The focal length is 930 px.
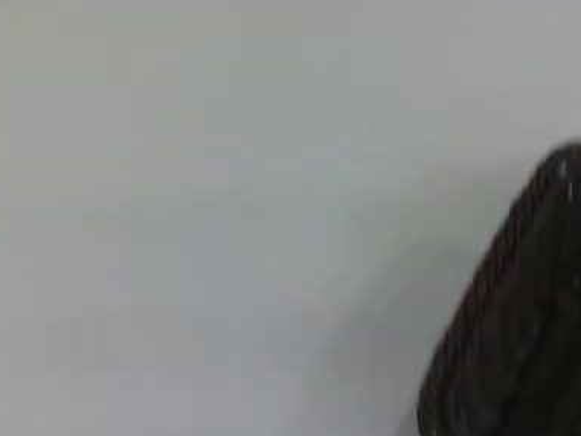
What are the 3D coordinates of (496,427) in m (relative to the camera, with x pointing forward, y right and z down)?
(0.496, 0.109, 0.112)

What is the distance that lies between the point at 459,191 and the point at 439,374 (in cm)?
18.8

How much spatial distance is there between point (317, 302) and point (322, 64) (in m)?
0.185

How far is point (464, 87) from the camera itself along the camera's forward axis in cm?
63.4

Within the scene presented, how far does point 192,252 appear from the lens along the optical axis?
0.568m

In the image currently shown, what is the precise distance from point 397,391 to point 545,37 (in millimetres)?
290

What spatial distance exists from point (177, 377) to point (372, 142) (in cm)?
20.1

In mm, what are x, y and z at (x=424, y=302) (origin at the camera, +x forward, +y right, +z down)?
(547, 79, 50)

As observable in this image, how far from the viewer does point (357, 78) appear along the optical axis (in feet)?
2.099

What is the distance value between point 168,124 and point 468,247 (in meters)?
0.213

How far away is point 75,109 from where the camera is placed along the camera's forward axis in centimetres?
62.9

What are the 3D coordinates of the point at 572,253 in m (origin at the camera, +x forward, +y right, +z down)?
(0.535, 0.162, 0.021)

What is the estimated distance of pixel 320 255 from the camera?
0.565 metres

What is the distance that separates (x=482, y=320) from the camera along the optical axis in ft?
1.473

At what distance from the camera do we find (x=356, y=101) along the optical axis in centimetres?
62.9

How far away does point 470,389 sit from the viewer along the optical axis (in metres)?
0.445

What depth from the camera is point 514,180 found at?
0.592 metres

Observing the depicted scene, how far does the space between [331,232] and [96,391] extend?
16.7 centimetres
